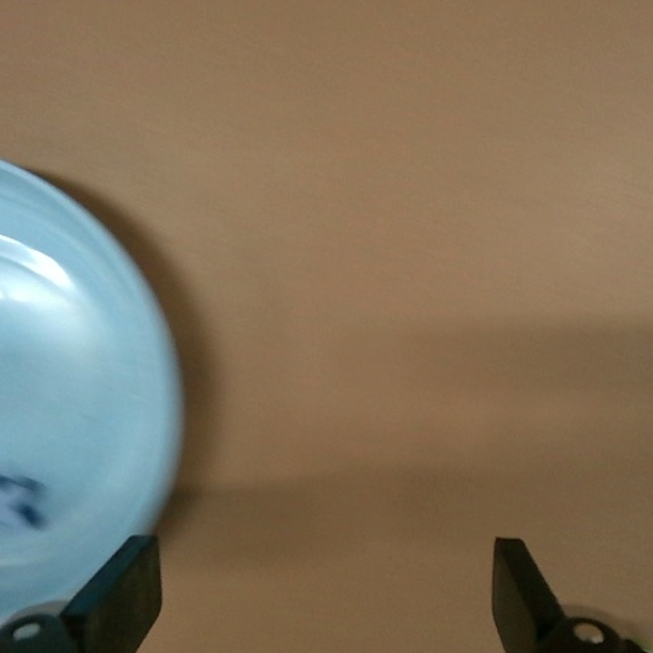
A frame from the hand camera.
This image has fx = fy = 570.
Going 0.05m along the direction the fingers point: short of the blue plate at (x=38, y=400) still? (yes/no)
Yes

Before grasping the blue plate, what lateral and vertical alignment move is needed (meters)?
Left: 0.133m, up: 0.035m

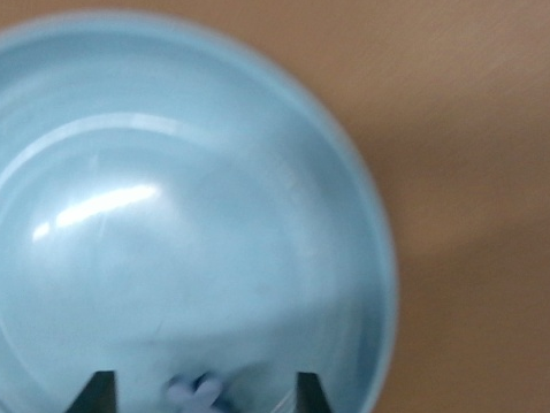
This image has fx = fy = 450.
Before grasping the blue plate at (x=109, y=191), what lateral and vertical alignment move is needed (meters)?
Left: 0.038m, up: 0.080m

